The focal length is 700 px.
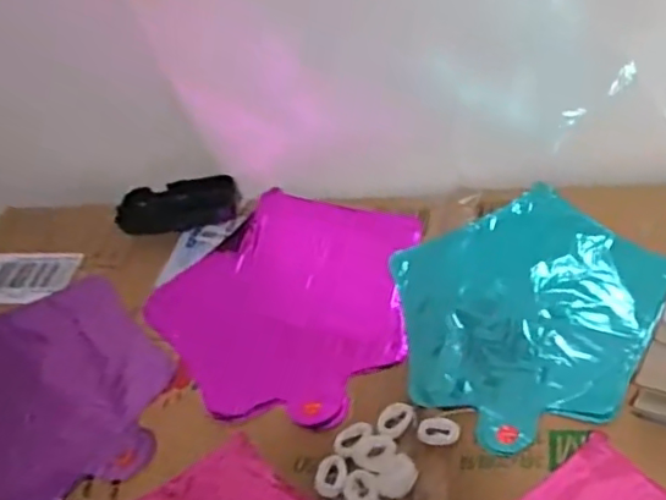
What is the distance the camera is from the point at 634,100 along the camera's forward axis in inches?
24.54

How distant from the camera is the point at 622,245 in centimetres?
57.0

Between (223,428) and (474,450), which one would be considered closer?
(474,450)

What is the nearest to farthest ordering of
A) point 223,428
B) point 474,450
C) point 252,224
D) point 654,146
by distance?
point 474,450, point 223,428, point 654,146, point 252,224

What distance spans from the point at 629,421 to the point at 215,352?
33.8 centimetres

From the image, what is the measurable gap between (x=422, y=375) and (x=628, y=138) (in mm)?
322

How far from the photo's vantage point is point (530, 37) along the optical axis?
24.79 inches

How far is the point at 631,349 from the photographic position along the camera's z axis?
50.3 centimetres

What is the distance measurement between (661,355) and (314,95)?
392mm

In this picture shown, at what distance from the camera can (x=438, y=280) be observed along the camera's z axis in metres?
0.596

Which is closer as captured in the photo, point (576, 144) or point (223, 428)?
point (223, 428)

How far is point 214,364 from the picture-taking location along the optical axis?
599 mm

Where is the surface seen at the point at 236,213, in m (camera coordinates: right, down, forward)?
(-0.086, -0.033, 0.730)

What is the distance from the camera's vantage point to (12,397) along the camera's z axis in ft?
2.139

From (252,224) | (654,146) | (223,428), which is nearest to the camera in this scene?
(223,428)

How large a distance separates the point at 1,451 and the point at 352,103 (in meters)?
0.418

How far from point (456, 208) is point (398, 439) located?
24.6 cm

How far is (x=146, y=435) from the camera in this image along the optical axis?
57.4cm

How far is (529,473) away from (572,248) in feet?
0.701

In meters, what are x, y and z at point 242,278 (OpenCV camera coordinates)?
(-0.075, 0.027, 0.664)

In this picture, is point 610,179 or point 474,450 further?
point 610,179

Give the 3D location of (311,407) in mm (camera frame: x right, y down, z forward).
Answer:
(-15, 122, 546)

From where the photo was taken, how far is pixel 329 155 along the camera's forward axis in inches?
28.67
